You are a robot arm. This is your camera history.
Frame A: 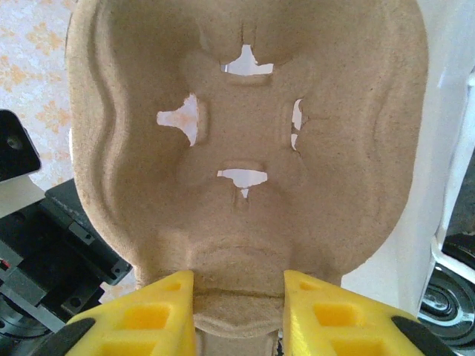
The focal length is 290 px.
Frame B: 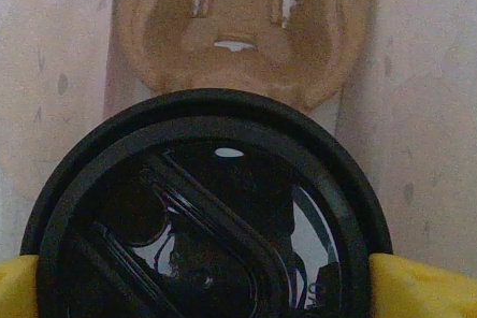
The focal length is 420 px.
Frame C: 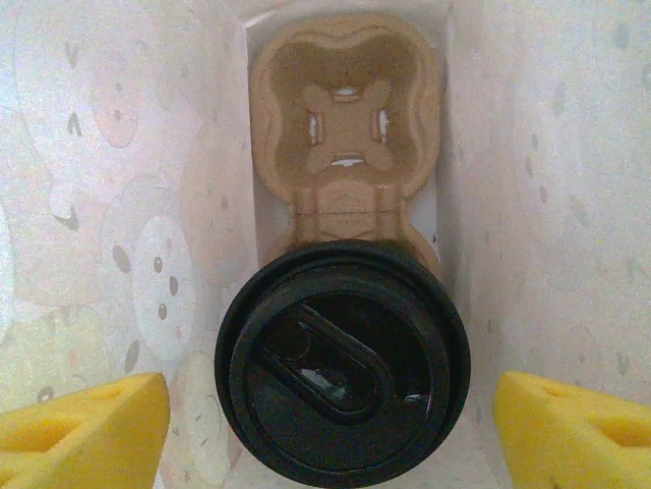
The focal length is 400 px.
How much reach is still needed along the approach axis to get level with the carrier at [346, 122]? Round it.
The axial distance from the jaws to the carrier at [346, 122] is 20 cm.
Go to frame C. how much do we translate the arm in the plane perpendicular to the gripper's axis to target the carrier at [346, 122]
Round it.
For a straight-on approach to the carrier at [346, 122], shift the end effector 1 cm to the right and 3 cm up.
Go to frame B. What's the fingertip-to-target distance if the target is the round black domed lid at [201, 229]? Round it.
The round black domed lid at [201, 229] is located 1 cm from the end effector's fingertips.
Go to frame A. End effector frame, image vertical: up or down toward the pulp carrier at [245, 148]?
To line up on the pulp carrier at [245, 148], the camera view shows the gripper should go up.
